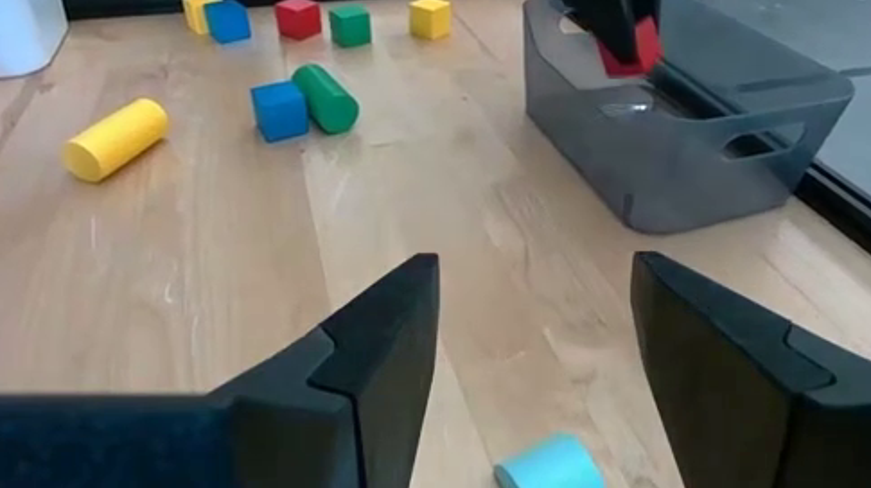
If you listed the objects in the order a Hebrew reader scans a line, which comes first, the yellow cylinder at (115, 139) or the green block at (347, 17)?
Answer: the green block
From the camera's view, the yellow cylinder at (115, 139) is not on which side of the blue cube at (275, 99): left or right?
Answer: right
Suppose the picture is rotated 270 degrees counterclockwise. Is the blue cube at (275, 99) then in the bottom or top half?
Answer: top
